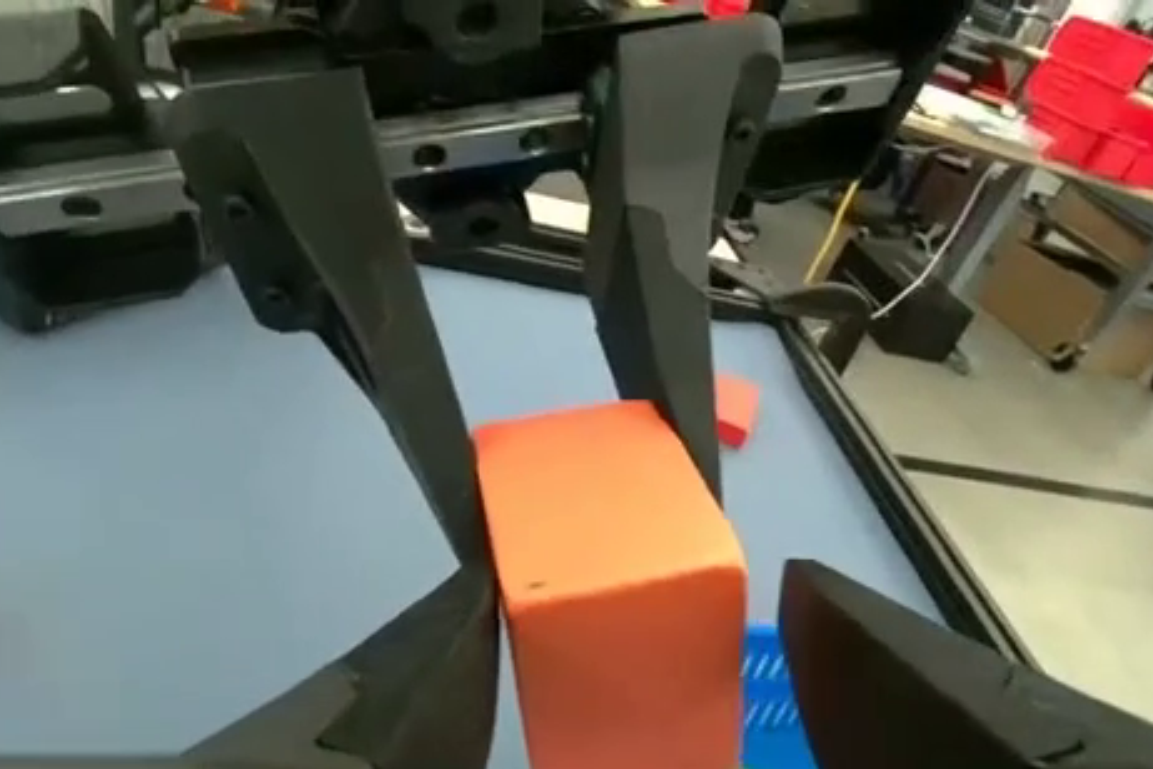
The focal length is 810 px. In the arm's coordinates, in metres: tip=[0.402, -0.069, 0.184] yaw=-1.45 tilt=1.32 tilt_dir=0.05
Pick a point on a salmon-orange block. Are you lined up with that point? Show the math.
Salmon-orange block: at (617, 553)
Where the gripper would land, going straight down: (641, 590)
Error right in the picture ≈ -0.007 m
Error up in the picture ≈ -0.007 m, after correcting for the viewing angle (in raw pixels, the point is above the landing spot)
Picture right, in the arm's axes = (cos(yaw), sin(yaw)) = (cos(-1.45), sin(-1.45)) = (0.121, -0.993)
Picture up, in the arm's axes = (-sin(yaw), cos(yaw)) = (0.993, 0.121)
Move = error right * picture right + error up * picture up = -0.007 * (0.121, -0.993) + (-0.007) * (0.993, 0.121) = (-0.008, 0.006) m
New position = tip + move = (0.402, -0.069) + (-0.008, 0.006) = (0.394, -0.063) m
Length of the move = sqrt((-0.008)^2 + 0.006^2) = 0.010 m
Lined up (within 0.02 m)? 0.010 < 0.02, so yes
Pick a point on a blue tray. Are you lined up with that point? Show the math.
Blue tray: at (777, 757)
Where the gripper would land, going straight down: (641, 590)
Error right in the picture ≈ 0.129 m
Error up in the picture ≈ 0.115 m, after correcting for the viewing angle (in raw pixels, the point is below the landing spot)
Picture right, in the arm's axes = (cos(yaw), sin(yaw)) = (cos(-1.45), sin(-1.45)) = (0.121, -0.993)
Picture up, in the arm's axes = (-sin(yaw), cos(yaw)) = (0.993, 0.121)
Move = error right * picture right + error up * picture up = 0.129 * (0.121, -0.993) + 0.115 * (0.993, 0.121) = (0.130, -0.114) m
New position = tip + move = (0.402, -0.069) + (0.130, -0.114) = (0.532, -0.183) m
Length of the move = sqrt(0.130^2 + (-0.114)^2) = 0.173 m
Lined up (within 0.02 m)? 0.173 >= 0.02, so no
